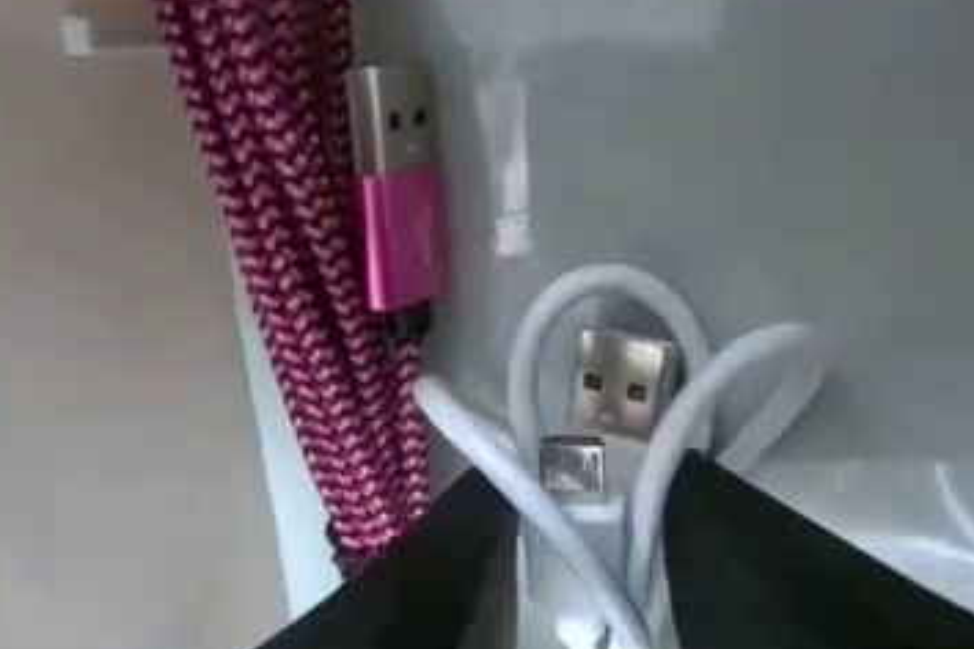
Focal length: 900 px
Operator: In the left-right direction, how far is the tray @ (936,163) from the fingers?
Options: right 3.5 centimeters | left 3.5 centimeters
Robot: right 3.5 centimeters
